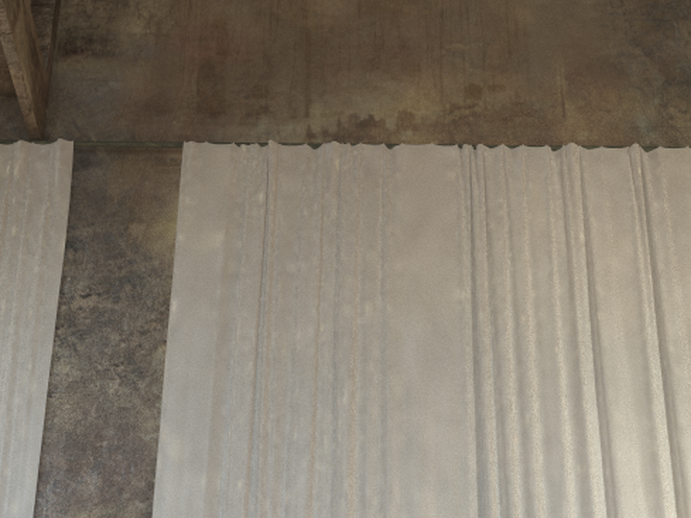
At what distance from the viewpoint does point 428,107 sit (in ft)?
39.6

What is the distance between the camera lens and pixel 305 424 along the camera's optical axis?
9848 mm

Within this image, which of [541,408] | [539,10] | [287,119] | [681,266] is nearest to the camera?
[541,408]

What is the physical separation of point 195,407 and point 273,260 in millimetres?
1555

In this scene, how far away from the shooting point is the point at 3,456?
9.64m

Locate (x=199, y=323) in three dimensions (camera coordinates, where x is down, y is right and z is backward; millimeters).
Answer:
(536, -1213, -10424)

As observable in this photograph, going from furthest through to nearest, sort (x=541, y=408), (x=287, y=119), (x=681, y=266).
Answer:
(x=287, y=119)
(x=681, y=266)
(x=541, y=408)

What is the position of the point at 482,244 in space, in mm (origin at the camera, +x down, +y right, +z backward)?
(-103, 1168, -10914)

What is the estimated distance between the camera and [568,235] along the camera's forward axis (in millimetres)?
11022

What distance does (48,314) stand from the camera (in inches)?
412

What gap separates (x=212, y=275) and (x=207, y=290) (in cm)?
15

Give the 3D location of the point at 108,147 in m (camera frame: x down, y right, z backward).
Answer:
(-1.00, -2.17, -11.69)

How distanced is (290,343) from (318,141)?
2.25m

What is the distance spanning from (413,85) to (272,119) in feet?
4.51

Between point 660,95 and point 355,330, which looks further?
point 660,95

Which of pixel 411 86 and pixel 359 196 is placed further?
pixel 411 86

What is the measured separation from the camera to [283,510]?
31.2ft

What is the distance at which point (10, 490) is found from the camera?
9.50 m

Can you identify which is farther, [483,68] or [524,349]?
[483,68]

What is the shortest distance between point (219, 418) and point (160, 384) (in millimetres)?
662

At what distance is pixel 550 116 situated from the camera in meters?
12.0

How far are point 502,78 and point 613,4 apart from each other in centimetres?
146

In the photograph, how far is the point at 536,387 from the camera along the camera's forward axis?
10.2m
